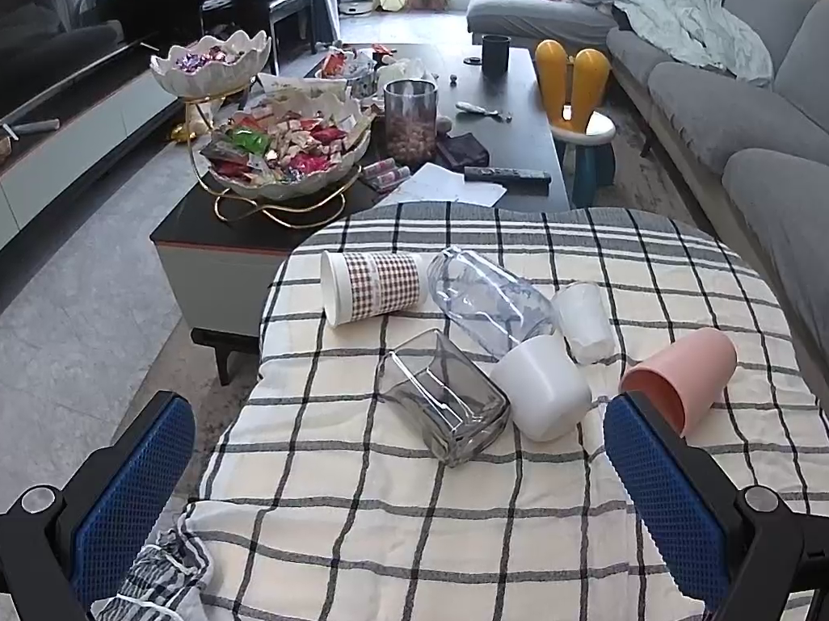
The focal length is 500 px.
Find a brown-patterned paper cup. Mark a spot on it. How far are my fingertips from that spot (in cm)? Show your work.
Where the fingertips would meet: pixel (398, 384), depth ~ 13.1 cm
Brown-patterned paper cup: pixel (357, 283), depth ~ 44.2 cm
Ahead = object depth - fingertip depth = 44.2 - 13.1 = 31.1 cm
Right of the fingertips ~ -3.7 cm
Down from the fingertips ~ -0.9 cm
Straight-line distance = sqrt(ahead**2 + right**2 + down**2) = sqrt(31.1**2 + (-3.7)**2 + (-0.9)**2) = 31.3 cm
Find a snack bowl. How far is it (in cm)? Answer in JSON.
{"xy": [213, 79], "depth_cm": 63.5}
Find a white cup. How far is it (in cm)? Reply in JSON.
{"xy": [546, 389], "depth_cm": 35.0}
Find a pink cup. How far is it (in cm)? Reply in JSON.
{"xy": [685, 378], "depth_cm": 32.7}
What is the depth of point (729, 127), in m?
1.099
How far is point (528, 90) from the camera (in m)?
1.282
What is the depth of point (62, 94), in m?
1.617
